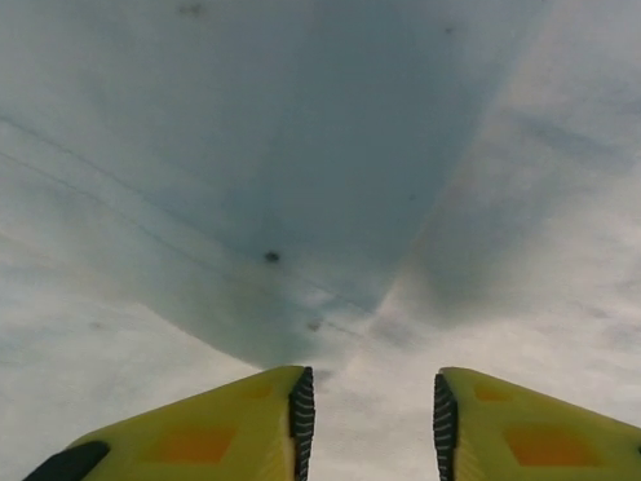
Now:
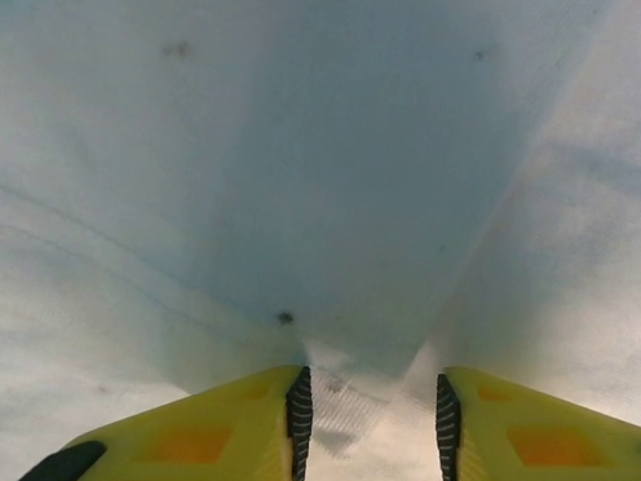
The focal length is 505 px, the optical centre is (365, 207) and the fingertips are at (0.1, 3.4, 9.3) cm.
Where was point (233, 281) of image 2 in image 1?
[227, 222]
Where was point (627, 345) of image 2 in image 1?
[566, 291]
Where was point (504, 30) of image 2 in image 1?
[470, 11]
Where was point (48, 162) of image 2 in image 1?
[64, 105]
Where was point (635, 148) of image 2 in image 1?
[574, 117]
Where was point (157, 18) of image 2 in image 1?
out of view
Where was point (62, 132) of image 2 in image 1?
[80, 78]
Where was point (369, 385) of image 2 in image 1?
[346, 320]
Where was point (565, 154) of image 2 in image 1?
[517, 121]
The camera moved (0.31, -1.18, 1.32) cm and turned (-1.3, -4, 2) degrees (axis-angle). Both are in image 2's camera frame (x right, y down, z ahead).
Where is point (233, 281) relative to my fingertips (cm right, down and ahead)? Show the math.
In image 1: (227, 222)
Lens distortion: small
With the camera's turn undone = (227, 222) rotated by (1.3, 4, -2) degrees = (265, 215)
Disparity in y = 215 - 281 = -66 px
Pixels from centre = 215 - 207 = 8 px
Depth = (focal length · move down - pixels from centre · move ahead) / disparity = (505 · (-1.18) - 8 · 1.32) / (-66) = (-595.9 - 10.56) / (-66) = -606.46 / (-66) = 9.2 cm
Right of the camera = (x - centre x) · depth / focal length = (233 - 365) · 9.2 / 505 = -2.4 cm
Down from the camera = (y - centre y) · depth / focal length = (281 - 207) · 9.2 / 505 = 1.3 cm
From the fingertips = (right, down, depth) - fingertips = (-2.4, 1.3, 9.2) - (0.1, 3.4, 9.3) = (-2.5, -2.1, -0.1) cm
Would the fingertips close on that exact spot? no
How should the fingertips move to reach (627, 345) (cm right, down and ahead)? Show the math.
In image 1: (566, 291)
Lens distortion: small
With the camera's turn undone = (566, 291) rotated by (1.3, 4, -2) degrees = (610, 274)
Disparity in y = 274 - 345 = -71 px
Pixels from centre = 274 - 207 = 67 px
Depth = (focal length · move down - pixels from centre · move ahead) / disparity = (505 · (-1.18) - 67 · 1.32) / (-71) = (-595.9 - 88.44) / (-71) = -684.34 / (-71) = 9.6 cm
Right of the camera = (x - centre x) · depth / focal length = (627 - 365) · 9.6 / 505 = 5.0 cm
Down from the camera = (y - centre y) · depth / focal length = (345 - 207) · 9.6 / 505 = 2.6 cm
From the fingertips = (right, down, depth) - fingertips = (5.0, 2.6, 9.6) - (0.1, 3.4, 9.3) = (4.9, -0.8, 0.3) cm
Would the fingertips close on that exact spot? maybe
